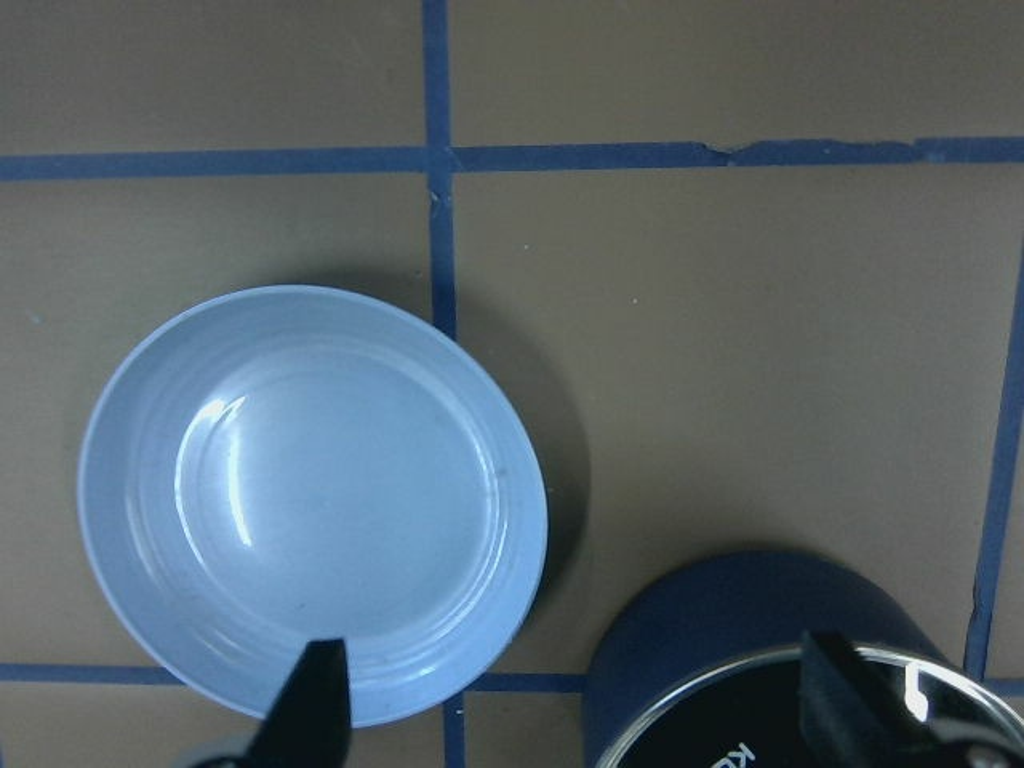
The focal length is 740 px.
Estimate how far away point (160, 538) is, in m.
0.338
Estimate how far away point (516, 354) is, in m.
0.317
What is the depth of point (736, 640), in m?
0.265
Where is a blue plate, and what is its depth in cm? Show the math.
Location: (304, 468)
Opposite edges: (79, 481), (546, 526)
Apparent span = √((546 - 79)² + (526 - 481)²) = 469 px
Physical span ≈ 19.9 cm
Distance = focal length · physical span / apparent span = 740 · 19.9 / 469 = 31.4 cm
